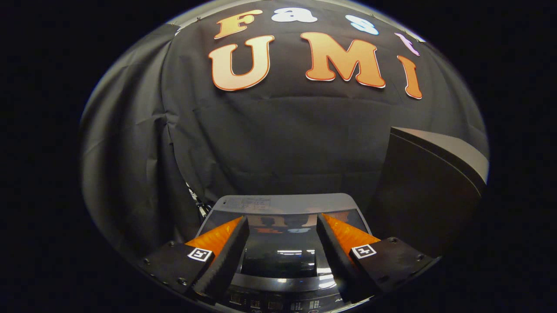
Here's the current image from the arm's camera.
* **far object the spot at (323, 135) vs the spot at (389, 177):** The spot at (323, 135).
